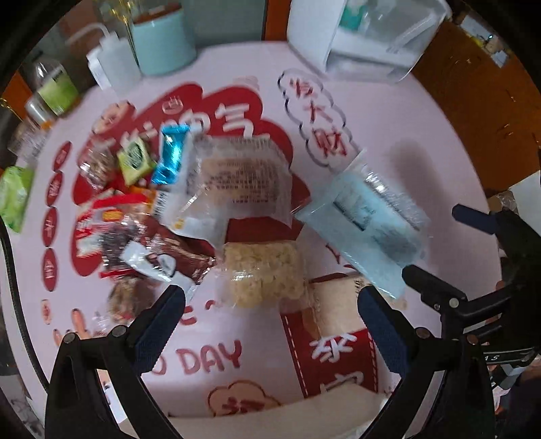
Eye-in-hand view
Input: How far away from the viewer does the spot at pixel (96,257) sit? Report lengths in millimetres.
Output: It's roughly 185 mm from the lens.
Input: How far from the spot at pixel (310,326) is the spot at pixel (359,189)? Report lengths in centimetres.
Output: Just about 14.6 cm.
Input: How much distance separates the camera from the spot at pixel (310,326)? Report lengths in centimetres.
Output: The spot at pixel (310,326) sits about 18.4 cm away.
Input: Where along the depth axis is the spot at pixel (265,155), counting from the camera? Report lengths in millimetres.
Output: I'd say 189 mm.
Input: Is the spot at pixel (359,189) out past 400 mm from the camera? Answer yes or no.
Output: no
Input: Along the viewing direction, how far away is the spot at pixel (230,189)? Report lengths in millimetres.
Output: About 170 mm from the camera.
